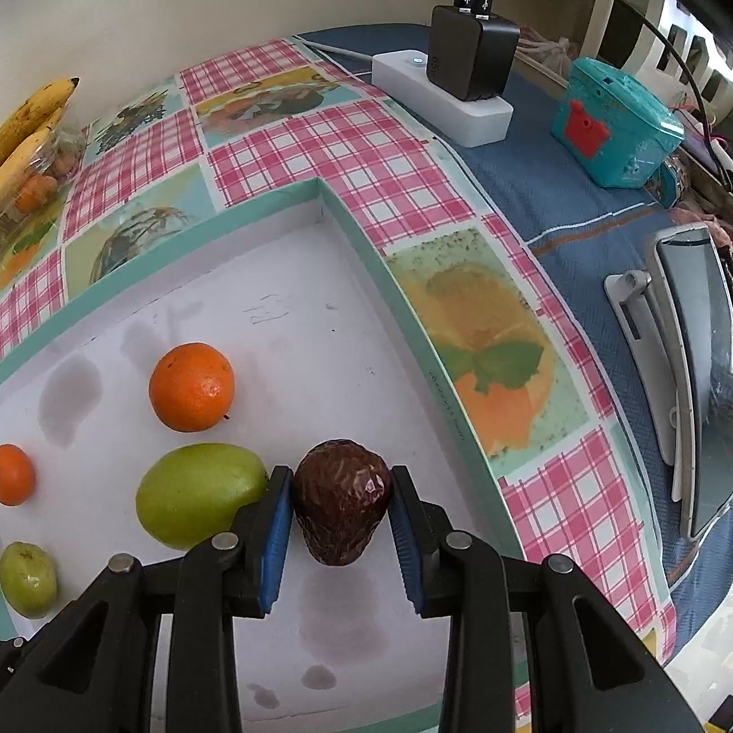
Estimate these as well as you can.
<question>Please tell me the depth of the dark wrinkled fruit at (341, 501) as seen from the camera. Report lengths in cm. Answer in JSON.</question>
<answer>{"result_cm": 10}</answer>
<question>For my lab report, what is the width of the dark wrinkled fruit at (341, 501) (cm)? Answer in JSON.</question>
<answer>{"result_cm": 3}</answer>
